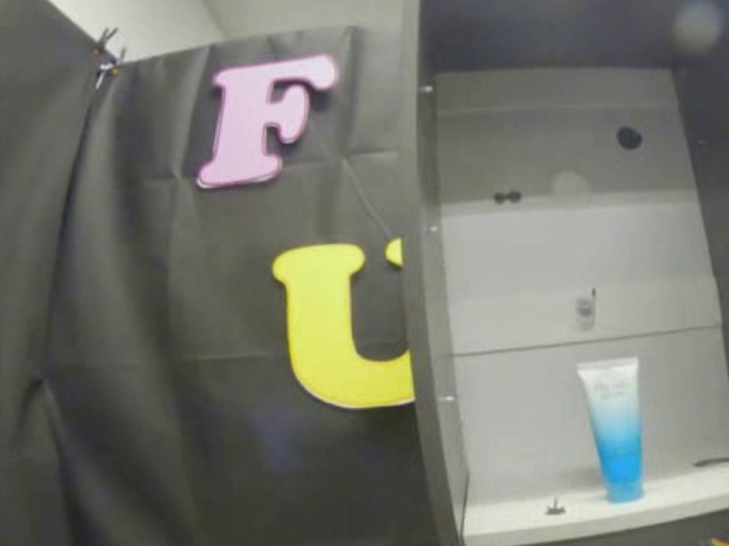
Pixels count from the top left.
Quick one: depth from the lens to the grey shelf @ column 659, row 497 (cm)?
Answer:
~37.0 centimetres
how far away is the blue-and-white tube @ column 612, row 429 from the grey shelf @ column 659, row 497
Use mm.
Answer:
~81 millimetres
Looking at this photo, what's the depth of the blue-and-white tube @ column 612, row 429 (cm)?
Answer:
~40.9 centimetres
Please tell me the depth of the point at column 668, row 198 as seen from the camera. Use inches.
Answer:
~27.9 inches
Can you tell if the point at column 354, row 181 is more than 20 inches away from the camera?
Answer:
yes
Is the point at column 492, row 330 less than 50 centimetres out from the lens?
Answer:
no
